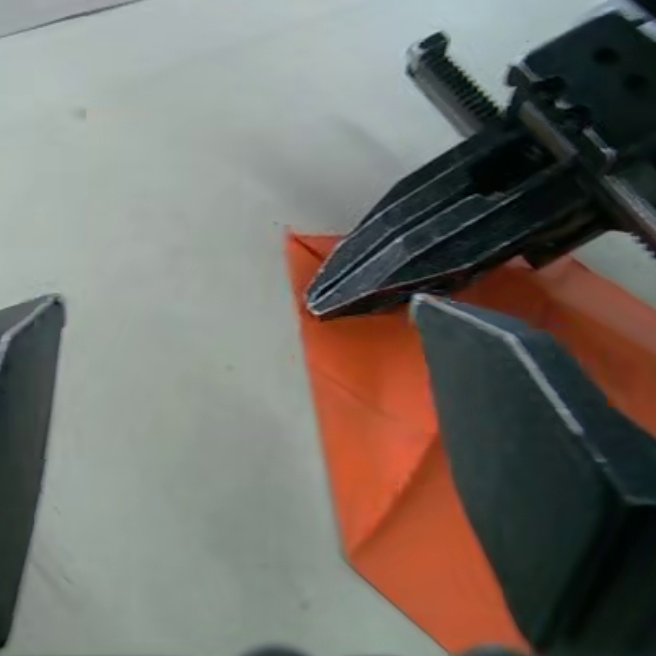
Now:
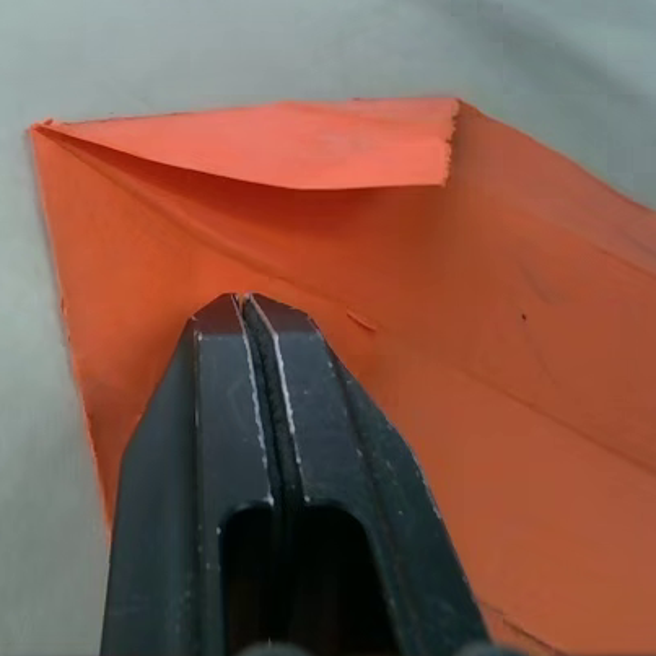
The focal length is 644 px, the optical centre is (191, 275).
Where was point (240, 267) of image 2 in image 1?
[403, 358]
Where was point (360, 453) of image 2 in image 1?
on the gripper
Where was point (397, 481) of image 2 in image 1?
on the gripper
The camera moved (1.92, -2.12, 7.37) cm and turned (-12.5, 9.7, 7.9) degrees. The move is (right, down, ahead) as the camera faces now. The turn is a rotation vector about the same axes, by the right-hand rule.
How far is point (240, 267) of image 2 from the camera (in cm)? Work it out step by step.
In image 1: (403, 358)
Lens distortion: small
Without the rotation = (403, 358) rotated by (12.5, -9.7, -7.9) degrees = (287, 195)
Disparity in y = 195 - 267 = -72 px
Pixels from centre = 195 - 275 = -80 px
Depth = (focal length * move down - pixels from centre * move ahead) / disparity = (644 * (-2.12) - (-80) * 7.37) / (-72) = (-1365.28 - (-589.6)) / (-72) = -775.68 / (-72) = 10.8 cm
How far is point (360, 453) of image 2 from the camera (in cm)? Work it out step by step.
In image 1: it moves with the camera, so can't triangulate
Depth ≈ 6.3 cm
